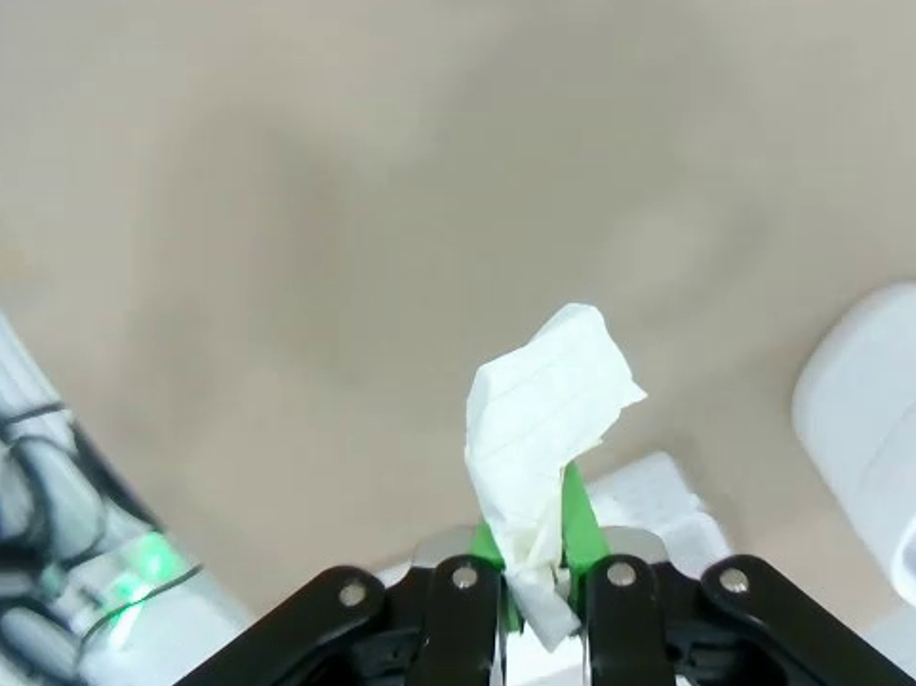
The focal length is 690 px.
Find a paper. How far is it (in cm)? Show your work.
Location: (545, 403)
Edges: (505, 575), (582, 306)
Size in the image = √((582 - 505)² + (575 - 306)²) = 280 px
Physical size ≈ 5.0 cm
Distance = focal length × physical size / size in the image = 690 × 5.0 / 280 = 12.3 cm
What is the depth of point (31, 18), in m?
0.27
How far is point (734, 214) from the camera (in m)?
0.35
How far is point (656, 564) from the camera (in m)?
0.11
